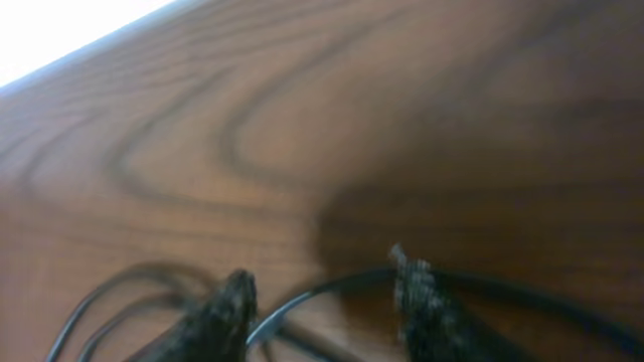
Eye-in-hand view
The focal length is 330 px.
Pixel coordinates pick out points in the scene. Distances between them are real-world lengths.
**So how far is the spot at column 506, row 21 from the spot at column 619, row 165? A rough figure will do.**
6 cm

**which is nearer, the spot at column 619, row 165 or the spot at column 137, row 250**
The spot at column 619, row 165

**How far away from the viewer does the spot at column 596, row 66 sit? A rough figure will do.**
10 cm

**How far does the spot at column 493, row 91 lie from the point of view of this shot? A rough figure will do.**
11 cm

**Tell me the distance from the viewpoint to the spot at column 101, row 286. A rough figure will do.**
18 cm

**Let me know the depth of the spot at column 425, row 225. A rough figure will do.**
11 cm

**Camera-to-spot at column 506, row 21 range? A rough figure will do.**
12 cm

